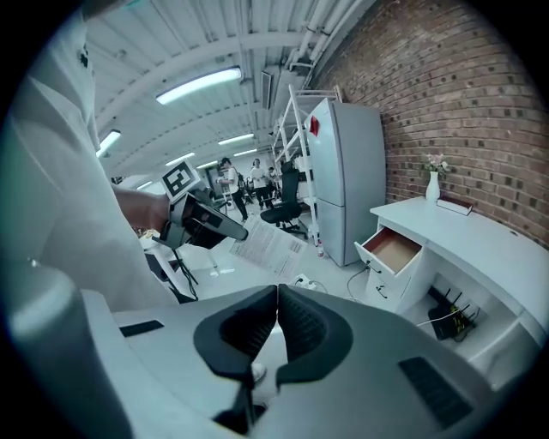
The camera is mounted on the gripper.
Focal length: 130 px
[INFO] shallower of the point at (x=390, y=261) and the point at (x=305, y=281): the point at (x=390, y=261)
[INFO] range to the point at (x=184, y=181): 0.20 meters
[INFO] farther from camera (the point at (x=161, y=215) vs the point at (x=346, y=194)): the point at (x=346, y=194)
